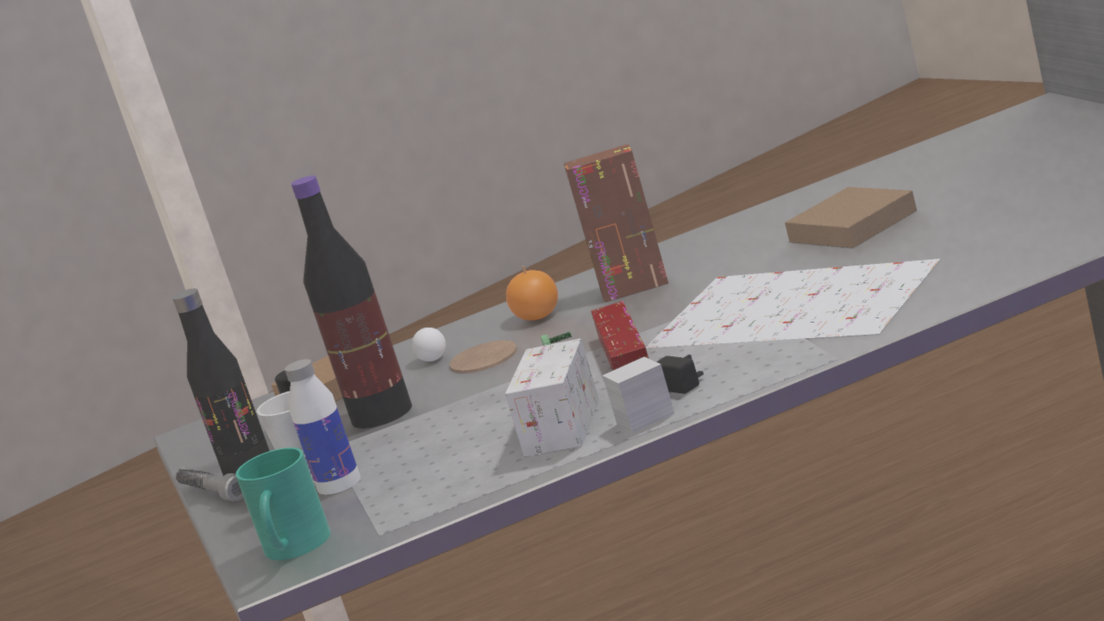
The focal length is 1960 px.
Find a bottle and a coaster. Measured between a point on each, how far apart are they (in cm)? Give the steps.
Bottle: at (218, 388), depth: about 221.6 cm
Coaster: at (483, 356), depth: about 242.7 cm
Gap in the image plane: about 29.4 cm
Depth gap = 242.7 - 221.6 = 21.1 cm
Straight-line distance = sqrt(gap in the image plane^2 + depth gap^2) = sqrt(29.4^2 + 21.1^2) = 36.2 cm
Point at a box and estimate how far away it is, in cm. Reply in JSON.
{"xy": [552, 398], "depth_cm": 206.8}
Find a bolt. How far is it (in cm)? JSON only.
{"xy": [555, 339], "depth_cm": 239.3}
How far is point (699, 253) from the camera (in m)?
2.583
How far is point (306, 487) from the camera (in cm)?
202.1
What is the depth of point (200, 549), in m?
4.528
